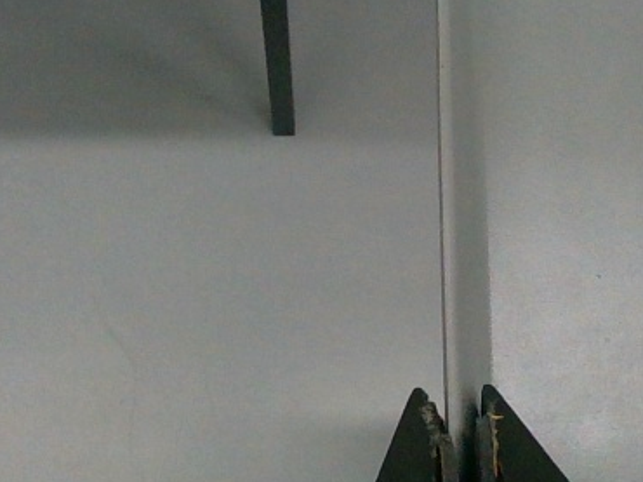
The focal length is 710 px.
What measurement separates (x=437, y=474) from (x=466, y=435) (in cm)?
1.5

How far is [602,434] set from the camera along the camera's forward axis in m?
0.100

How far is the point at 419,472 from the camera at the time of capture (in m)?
0.077

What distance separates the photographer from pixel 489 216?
5.04 inches

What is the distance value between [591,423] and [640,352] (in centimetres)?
1.4

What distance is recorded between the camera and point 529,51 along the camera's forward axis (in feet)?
0.424

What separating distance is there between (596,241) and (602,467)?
3.7 cm

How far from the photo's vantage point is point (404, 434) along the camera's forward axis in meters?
0.083

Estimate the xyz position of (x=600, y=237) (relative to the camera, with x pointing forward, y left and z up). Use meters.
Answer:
(0.113, -0.046, 0.001)

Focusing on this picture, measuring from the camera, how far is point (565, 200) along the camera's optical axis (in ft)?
0.389

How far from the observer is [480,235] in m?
0.132

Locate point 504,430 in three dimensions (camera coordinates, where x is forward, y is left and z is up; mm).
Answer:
(82, -22, -23)

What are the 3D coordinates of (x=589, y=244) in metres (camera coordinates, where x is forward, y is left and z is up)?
(0.113, -0.044, 0.000)

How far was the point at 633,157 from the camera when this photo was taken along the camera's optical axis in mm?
120

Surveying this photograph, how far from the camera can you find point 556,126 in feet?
0.410
